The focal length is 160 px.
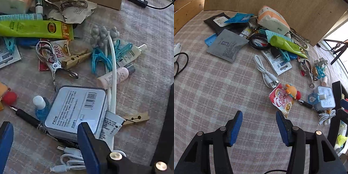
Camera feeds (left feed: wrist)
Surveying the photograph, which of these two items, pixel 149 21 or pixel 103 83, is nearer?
pixel 103 83

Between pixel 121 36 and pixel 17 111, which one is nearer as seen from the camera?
pixel 17 111

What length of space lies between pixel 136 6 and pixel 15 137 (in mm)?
366

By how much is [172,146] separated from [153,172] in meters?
0.125

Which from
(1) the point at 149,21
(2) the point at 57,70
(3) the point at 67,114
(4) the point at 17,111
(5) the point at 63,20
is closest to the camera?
(3) the point at 67,114

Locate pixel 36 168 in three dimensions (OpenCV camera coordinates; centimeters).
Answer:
(-6.3, 11.1, 19.2)

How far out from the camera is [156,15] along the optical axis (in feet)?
1.088

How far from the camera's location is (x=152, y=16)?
0.328 m

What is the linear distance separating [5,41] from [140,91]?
0.243m

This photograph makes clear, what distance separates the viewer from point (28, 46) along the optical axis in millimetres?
270

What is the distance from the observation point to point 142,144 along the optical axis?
0.713 feet

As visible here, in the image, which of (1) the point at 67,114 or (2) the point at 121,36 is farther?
(2) the point at 121,36

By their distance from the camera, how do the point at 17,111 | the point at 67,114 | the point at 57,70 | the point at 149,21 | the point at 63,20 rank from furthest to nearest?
the point at 149,21 → the point at 63,20 → the point at 57,70 → the point at 17,111 → the point at 67,114

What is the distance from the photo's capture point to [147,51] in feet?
0.932

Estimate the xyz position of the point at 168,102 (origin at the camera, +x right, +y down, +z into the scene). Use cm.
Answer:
(13.7, 2.5, 24.6)

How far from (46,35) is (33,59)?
0.047 meters

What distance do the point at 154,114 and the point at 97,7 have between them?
0.241 meters

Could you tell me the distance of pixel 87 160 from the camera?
0.091 m

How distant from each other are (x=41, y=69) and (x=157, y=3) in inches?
13.33

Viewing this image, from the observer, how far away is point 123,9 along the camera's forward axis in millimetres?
329

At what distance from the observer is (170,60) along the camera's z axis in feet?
0.923

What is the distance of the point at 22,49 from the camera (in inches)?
10.51

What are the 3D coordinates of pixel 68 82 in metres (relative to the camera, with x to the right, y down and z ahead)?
(-0.028, -0.007, 0.247)
